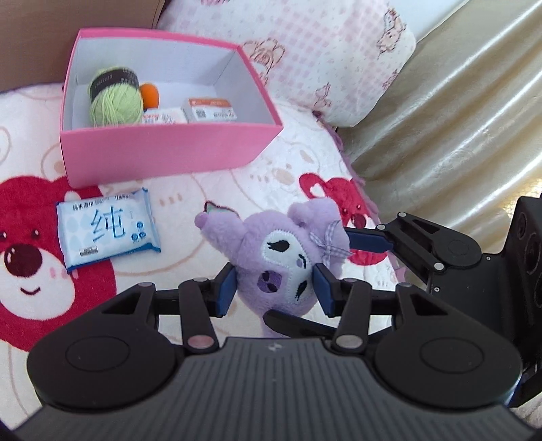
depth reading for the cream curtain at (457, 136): 60.6 cm
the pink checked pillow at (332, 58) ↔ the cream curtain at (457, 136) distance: 46.5 cm
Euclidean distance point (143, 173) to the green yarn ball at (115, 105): 9.8 cm
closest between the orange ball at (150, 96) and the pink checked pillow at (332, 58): The orange ball
